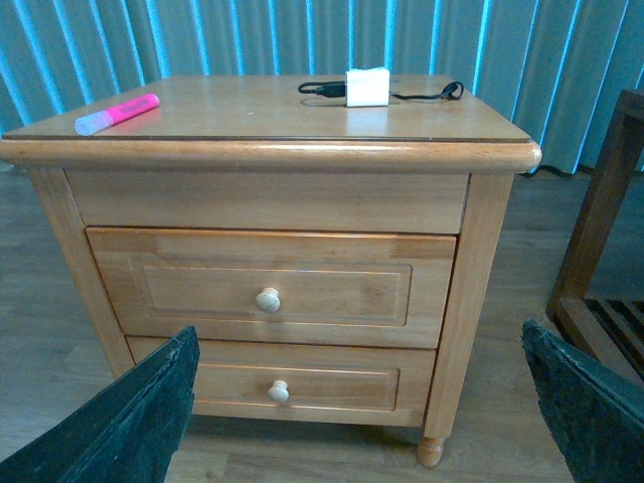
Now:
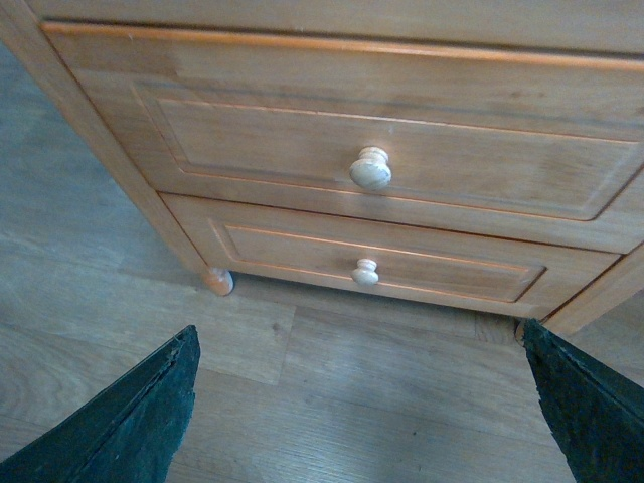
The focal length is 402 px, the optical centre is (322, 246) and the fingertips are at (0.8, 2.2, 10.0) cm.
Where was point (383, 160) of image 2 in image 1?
[275, 294]
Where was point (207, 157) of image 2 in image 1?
[168, 303]
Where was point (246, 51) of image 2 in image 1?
[197, 237]
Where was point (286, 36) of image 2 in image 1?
[218, 230]
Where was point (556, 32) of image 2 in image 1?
[340, 224]
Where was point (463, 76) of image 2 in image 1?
[305, 245]
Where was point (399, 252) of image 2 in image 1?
[300, 370]
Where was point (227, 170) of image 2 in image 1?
[180, 312]
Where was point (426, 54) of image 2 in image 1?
[286, 235]
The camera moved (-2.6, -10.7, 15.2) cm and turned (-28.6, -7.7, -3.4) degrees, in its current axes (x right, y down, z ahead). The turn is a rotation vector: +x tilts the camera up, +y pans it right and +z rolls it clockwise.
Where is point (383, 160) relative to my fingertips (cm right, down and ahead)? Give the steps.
Same point in image 1: (275, 294)
Lens distortion: small
With the camera's turn undone = (275, 294) rotated by (28.6, 7.7, 3.4) degrees = (332, 84)
Shift in y = 84 - 160 = -76 px
Pixels from centre = 84 - 246 = -162 px
Depth = (focal length * move down - pixels from centre * move ahead) / shift = (402 * (-10.7) - (-162) * 15.2) / (-76) = (-4301.4 - (-2462.4)) / (-76) = -1839 / (-76) = 24.2 cm
Right of the camera = (x - centre x) * depth / focal length = (383 - 322) * 24.2 / 402 = 3.7 cm
Down from the camera = (y - centre y) * depth / focal length = (160 - 246) * 24.2 / 402 = -5.2 cm
From the fingertips = (right, down, depth) - fingertips = (3.7, -5.2, 24.2) - (0.8, 2.2, 10.0) = (2.9, -7.4, 14.2) cm
Between the fingers? no
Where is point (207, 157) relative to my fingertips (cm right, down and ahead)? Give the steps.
Same point in image 1: (168, 303)
Lens distortion: small
With the camera's turn undone = (168, 303) rotated by (28.6, 7.7, 3.4) degrees = (224, 89)
Shift in y = 89 - 157 = -68 px
Pixels from centre = 89 - 246 = -157 px
Depth = (focal length * move down - pixels from centre * move ahead) / shift = (402 * (-10.7) - (-157) * 15.2) / (-68) = (-4301.4 - (-2386.4)) / (-68) = -1915 / (-68) = 28.2 cm
Right of the camera = (x - centre x) * depth / focal length = (207 - 322) * 28.2 / 402 = -8.1 cm
Down from the camera = (y - centre y) * depth / focal length = (157 - 246) * 28.2 / 402 = -6.2 cm
From the fingertips = (right, down, depth) - fingertips = (-8.1, -6.2, 28.2) - (0.8, 2.2, 10.0) = (-8.9, -8.4, 18.2) cm
Between the fingers? no
